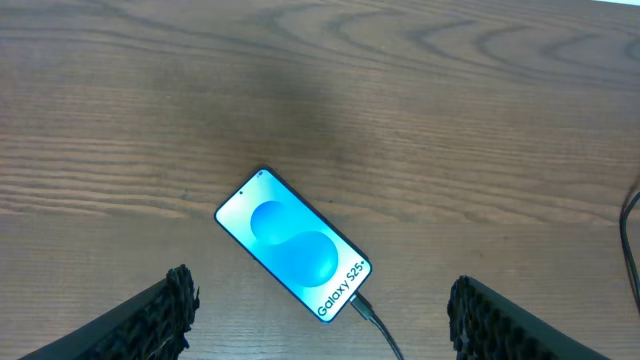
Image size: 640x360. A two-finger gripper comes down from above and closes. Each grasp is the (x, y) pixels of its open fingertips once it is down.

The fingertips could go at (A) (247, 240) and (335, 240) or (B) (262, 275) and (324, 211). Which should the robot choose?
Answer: B

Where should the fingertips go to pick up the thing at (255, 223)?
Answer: [[263, 276], [323, 210]]

